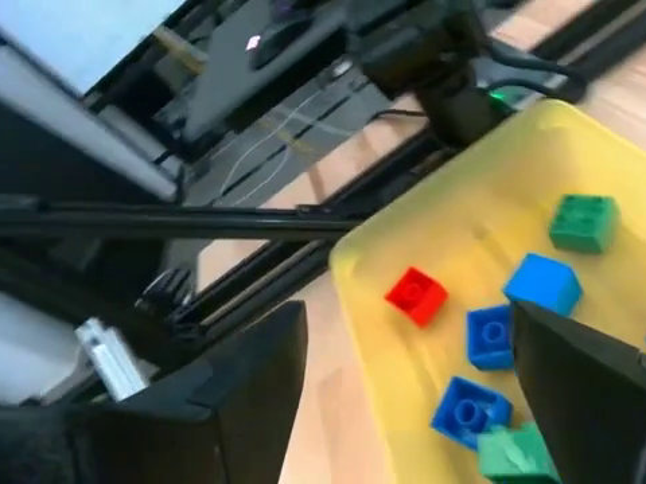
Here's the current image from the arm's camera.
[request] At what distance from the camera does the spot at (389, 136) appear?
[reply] It's 49.6 centimetres away.
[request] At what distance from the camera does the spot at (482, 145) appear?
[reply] It's 29.2 centimetres away.
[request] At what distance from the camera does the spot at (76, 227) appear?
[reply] It's 35.0 centimetres away.
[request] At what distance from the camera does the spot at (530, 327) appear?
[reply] It's 8.8 centimetres away.
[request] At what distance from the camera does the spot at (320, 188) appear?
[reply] It's 51.9 centimetres away.
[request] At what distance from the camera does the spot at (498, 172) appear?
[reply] It's 30.8 centimetres away.
